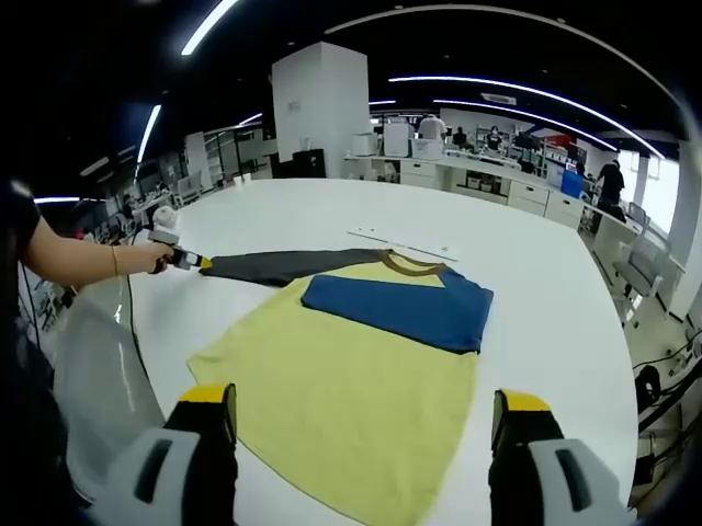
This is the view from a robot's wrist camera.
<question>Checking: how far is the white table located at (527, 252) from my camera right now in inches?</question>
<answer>19.7 in.</answer>
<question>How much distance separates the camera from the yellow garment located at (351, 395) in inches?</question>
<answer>9.6 in.</answer>
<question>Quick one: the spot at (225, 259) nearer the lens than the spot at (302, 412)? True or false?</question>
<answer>False.</answer>
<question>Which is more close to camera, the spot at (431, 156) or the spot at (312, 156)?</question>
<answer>The spot at (431, 156).</answer>
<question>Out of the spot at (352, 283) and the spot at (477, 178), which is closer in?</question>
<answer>The spot at (352, 283).</answer>
